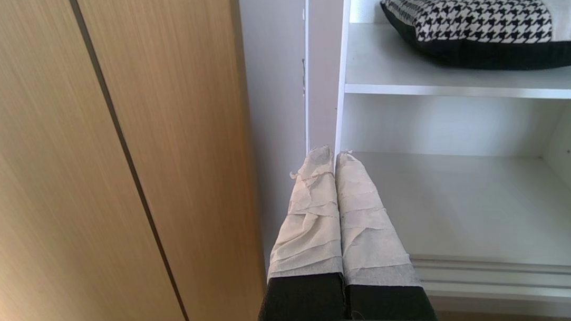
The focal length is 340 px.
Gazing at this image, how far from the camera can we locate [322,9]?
450mm

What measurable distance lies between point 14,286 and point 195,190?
40.6 centimetres

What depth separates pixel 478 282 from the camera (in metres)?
0.795

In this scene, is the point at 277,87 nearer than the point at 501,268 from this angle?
Yes

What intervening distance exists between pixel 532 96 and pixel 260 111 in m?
0.477

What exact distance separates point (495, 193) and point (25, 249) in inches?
45.06

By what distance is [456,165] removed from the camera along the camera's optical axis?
3.694 ft

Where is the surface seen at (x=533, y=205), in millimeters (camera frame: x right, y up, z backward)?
(726, -133, -979)

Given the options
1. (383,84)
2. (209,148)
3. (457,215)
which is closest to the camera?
(209,148)

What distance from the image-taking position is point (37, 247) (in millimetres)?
521

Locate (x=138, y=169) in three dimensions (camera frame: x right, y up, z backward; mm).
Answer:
(-178, -12, -428)

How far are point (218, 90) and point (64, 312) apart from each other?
541 mm

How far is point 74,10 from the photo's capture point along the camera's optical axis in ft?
1.068

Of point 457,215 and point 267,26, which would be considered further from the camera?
point 457,215

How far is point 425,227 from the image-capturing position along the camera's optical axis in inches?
36.68

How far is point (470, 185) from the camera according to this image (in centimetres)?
105.5

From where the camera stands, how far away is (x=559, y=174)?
1075mm

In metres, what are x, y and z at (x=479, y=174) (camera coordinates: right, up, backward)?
(0.626, -0.044, -1.091)

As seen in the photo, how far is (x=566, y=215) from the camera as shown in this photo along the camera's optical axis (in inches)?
37.18

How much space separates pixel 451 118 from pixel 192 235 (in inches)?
36.96

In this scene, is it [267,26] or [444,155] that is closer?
[267,26]

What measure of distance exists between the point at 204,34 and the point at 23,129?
9.48 inches

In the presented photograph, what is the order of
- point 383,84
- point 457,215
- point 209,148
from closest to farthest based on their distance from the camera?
point 209,148 → point 383,84 → point 457,215
